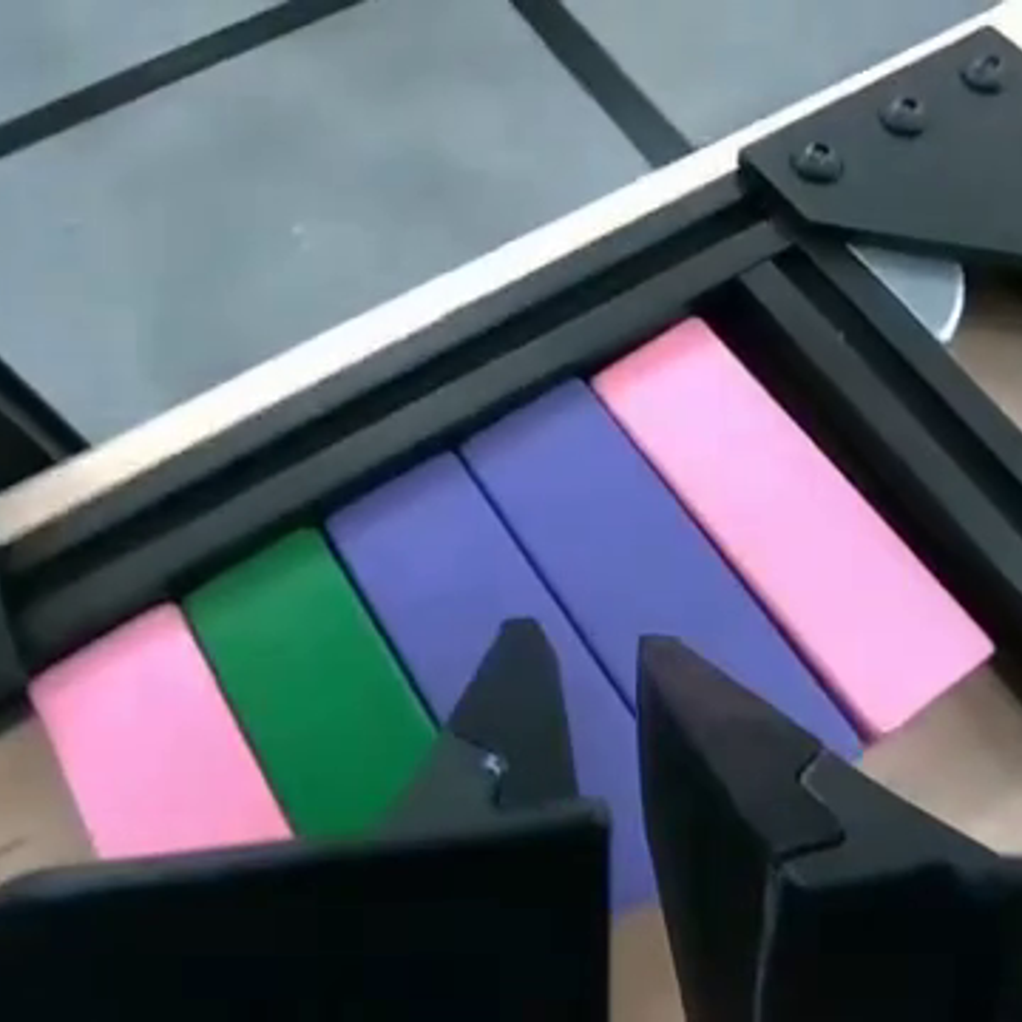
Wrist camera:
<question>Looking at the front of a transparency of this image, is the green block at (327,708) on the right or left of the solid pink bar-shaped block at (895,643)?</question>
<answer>left</answer>
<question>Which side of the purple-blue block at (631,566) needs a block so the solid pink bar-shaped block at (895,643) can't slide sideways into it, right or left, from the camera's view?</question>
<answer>right</answer>
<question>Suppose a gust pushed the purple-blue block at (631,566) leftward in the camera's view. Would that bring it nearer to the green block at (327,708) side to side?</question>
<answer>yes</answer>
